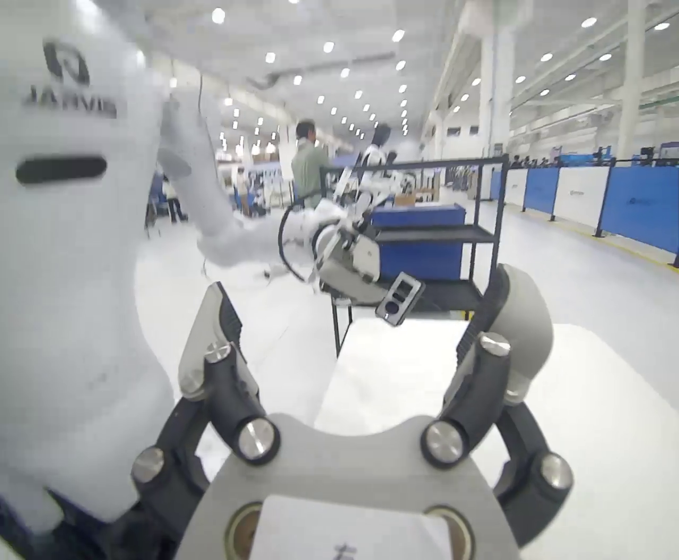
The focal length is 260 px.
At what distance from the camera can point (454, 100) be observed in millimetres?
5159

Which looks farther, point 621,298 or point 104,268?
point 621,298

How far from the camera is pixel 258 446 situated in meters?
0.05

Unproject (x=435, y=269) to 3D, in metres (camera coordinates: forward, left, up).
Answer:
(1.679, -0.618, -0.006)

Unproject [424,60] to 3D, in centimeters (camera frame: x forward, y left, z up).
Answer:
(493.0, -163.6, 421.1)

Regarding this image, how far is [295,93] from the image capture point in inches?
220.58

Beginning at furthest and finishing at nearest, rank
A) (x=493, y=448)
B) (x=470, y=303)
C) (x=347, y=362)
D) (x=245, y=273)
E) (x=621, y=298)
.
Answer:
(x=245, y=273), (x=621, y=298), (x=470, y=303), (x=347, y=362), (x=493, y=448)

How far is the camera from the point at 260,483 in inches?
1.95

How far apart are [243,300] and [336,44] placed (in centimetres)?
497.6

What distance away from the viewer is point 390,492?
4.7cm

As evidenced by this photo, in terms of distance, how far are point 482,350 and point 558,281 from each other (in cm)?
300.8

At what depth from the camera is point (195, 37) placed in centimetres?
380.4

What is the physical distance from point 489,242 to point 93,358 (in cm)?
131.4

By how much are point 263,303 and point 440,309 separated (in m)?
1.61

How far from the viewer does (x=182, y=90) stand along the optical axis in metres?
0.35

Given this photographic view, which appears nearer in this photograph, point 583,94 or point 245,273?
point 245,273

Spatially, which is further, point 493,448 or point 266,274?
point 266,274

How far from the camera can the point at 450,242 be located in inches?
48.90

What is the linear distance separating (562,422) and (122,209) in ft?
2.18

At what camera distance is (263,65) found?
15.824 feet

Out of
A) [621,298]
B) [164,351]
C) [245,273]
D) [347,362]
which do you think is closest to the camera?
[347,362]

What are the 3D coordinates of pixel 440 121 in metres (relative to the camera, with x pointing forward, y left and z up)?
(5.336, -2.081, 3.153)

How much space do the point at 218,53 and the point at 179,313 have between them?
4842 millimetres
